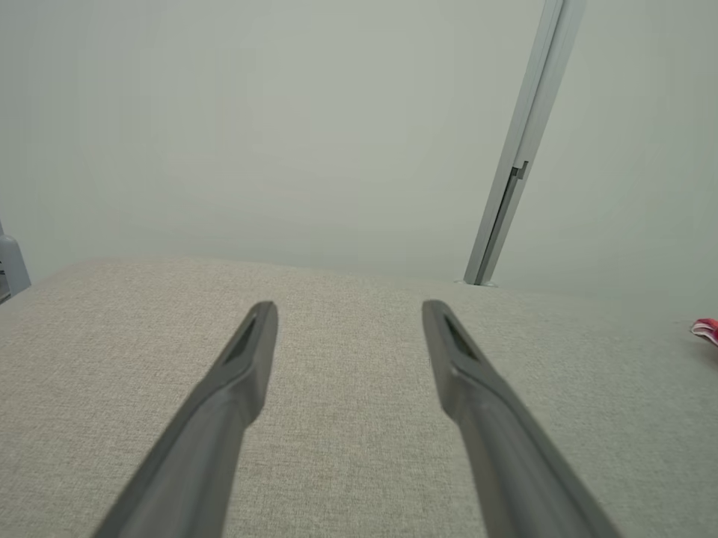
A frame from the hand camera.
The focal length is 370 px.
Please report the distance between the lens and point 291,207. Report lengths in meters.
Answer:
0.741 meters
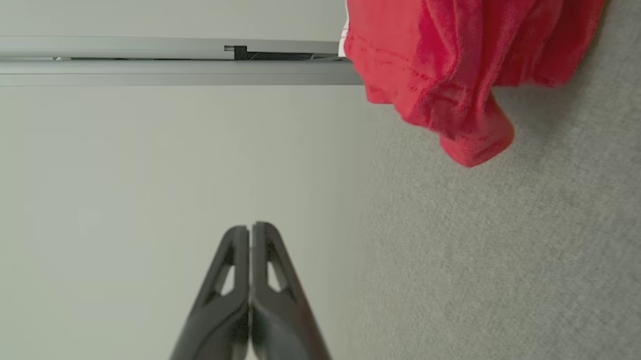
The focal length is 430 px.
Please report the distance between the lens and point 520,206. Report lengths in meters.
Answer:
0.234 meters
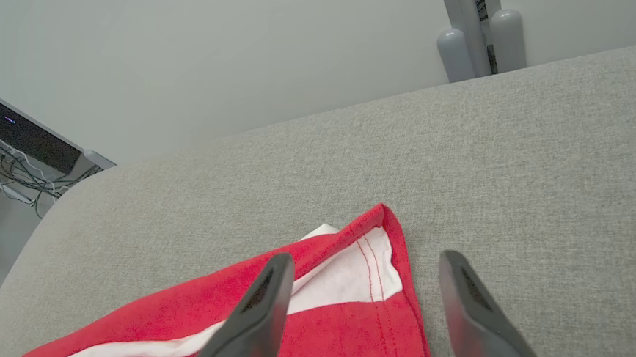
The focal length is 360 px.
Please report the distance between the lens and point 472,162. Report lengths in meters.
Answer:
0.228 meters
